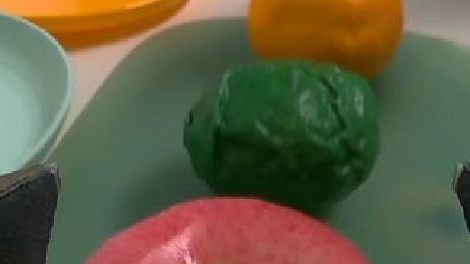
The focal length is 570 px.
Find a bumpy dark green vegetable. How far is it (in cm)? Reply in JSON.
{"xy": [285, 132], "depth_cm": 18.1}
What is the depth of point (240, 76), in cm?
19.2
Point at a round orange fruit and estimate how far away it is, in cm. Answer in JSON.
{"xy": [324, 7], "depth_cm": 24.9}
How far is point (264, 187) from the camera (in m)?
0.19
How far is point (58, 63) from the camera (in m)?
0.27
